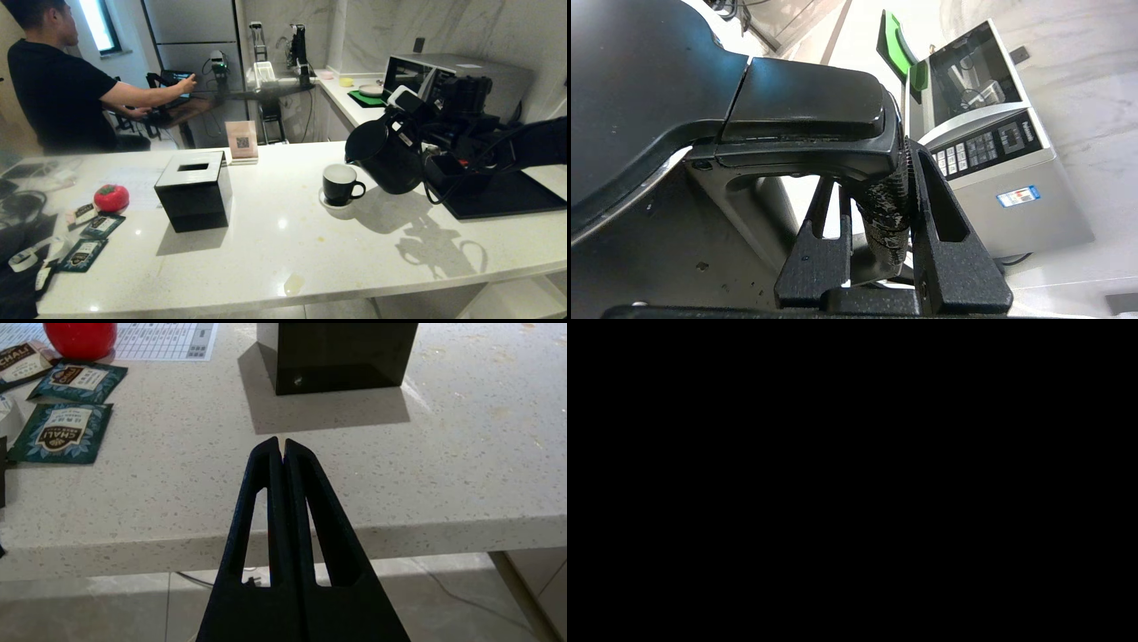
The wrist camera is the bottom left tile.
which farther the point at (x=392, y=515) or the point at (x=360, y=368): the point at (x=360, y=368)
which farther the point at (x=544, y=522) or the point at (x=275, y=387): the point at (x=275, y=387)
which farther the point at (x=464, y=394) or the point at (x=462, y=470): the point at (x=464, y=394)
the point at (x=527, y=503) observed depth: 13.4 inches
